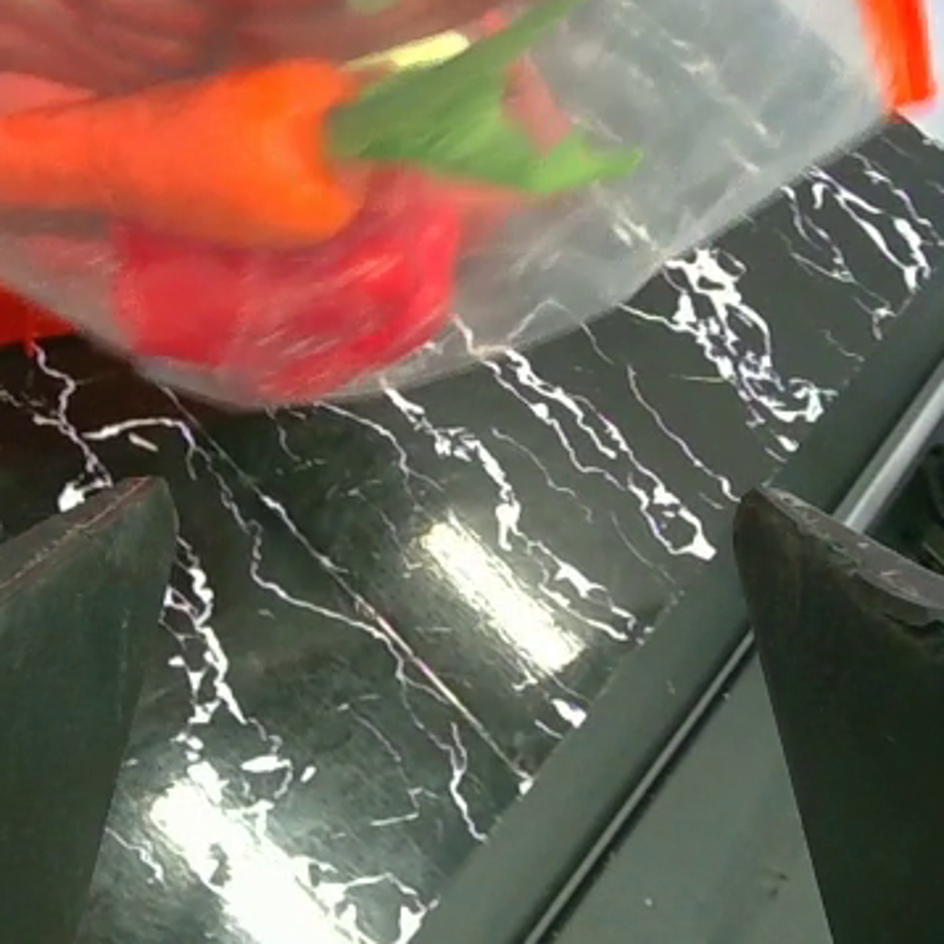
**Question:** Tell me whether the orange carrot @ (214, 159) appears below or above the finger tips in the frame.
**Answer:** above

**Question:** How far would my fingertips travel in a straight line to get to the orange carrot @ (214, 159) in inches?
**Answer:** 4.1

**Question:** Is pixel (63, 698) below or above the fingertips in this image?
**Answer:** below

